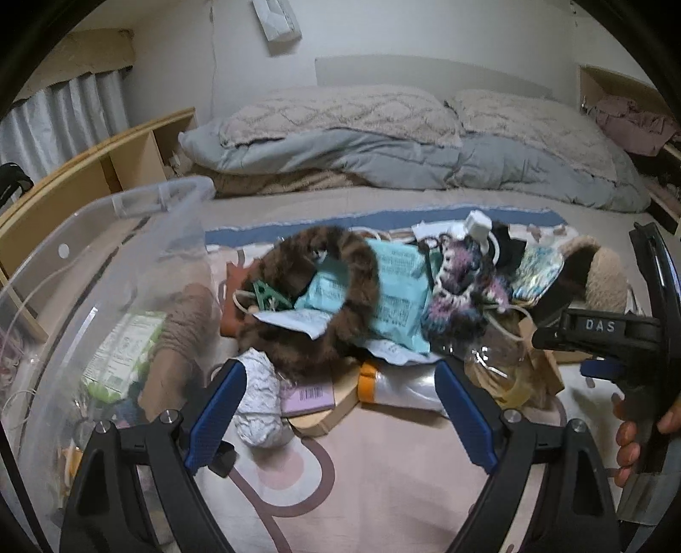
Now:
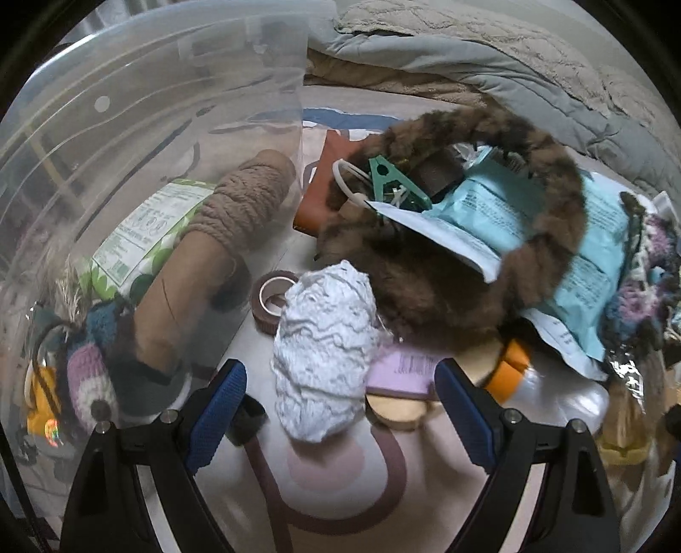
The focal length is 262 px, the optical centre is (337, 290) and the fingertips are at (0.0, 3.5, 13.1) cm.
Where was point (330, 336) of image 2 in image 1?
[252, 386]
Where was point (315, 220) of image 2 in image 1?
[232, 329]
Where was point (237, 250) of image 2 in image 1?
[191, 356]
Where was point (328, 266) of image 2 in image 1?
[243, 353]
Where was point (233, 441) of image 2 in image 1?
[220, 474]
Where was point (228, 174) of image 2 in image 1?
[171, 305]
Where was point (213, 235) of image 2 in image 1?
[175, 349]
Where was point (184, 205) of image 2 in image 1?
[146, 331]
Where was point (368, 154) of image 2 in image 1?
[251, 281]
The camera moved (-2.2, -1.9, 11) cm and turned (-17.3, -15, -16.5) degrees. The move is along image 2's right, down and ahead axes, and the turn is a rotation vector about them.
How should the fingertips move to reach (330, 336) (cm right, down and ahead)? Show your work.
In image 1: (252, 386)
Lens distortion: too large to triangulate
Depth by eye ≈ 10.4 cm
Right of the camera = (x - centre x) × depth / focal length = (330 - 337) × 10.4 / 262 = -0.3 cm
Down from the camera = (y - centre y) × depth / focal length = (336 - 290) × 10.4 / 262 = 1.8 cm
From the fingertips = (right, down, depth) - fingertips = (-0.3, 1.8, 10.4) - (0.0, 3.5, 13.1) = (-0.3, -1.7, -2.7) cm
Would closing now pinch that exact spot? no
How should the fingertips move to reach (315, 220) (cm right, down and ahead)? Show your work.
In image 1: (232, 329)
Lens distortion: small
Without the rotation = (232, 329) rotated by (17.3, 15, 16.5) degrees = (309, 230)
Disparity in y = 230 - 220 = 10 px
Pixels from centre = 230 - 290 = -60 px
Depth = (focal length × move down - pixels from centre × move ahead) / disparity = (262 × (-1.9) - (-60) × 11) / 10 = (-497.8 - (-660)) / 10 = 162.2 / 10 = 16.2 cm
Right of the camera ≈ -1.4 cm
Down from the camera ≈ -4.5 cm
From the fingertips = (right, down, depth) - fingertips = (-1.4, -4.5, 16.2) - (0.0, 3.5, 13.1) = (-1.4, -8.0, 3.1) cm
Would closing now pinch that exact spot? no
